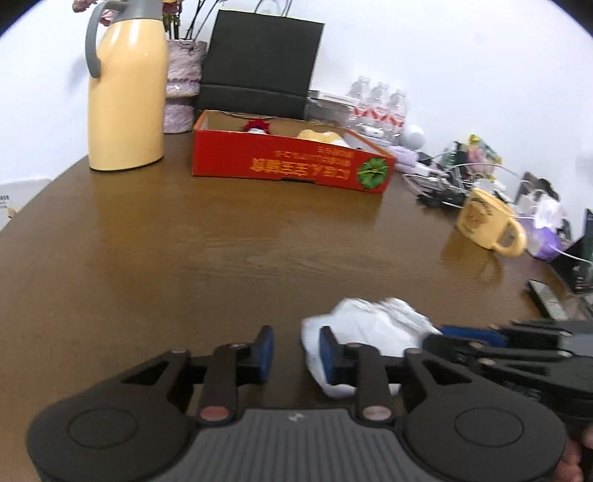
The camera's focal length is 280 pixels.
Q1. The surface at 267,89 from the yellow mug at 489,223, distance? No need to be exact. Tell me briefly.
A1. That's roughly 0.53 m.

Q2. How far off is the yellow mug at 489,223 from whoever took this picture? No need to be exact. Tell me briefly.
A2. The depth is 0.37 m.

Q3. what is distance of the surface at 214,204 to the camera
No need to be exact. Tell me briefly.
A3. Around 0.31 m.

Q4. What's the spatial distance between the surface at 498,163 and the surface at 76,159? No need to be exact. Tell me briefly.
A4. I get 1.48 m.

Q5. Okay, the surface at 433,215 versus the surface at 267,89: which one's closer to the camera? Tell me briefly.
A5. Pretty sure it's the surface at 433,215.

Q6. How far away does the surface at 390,56 sit from the point where this was shot? No need to be exact. Tell me briefly.
A6. Depth: 0.58 m.

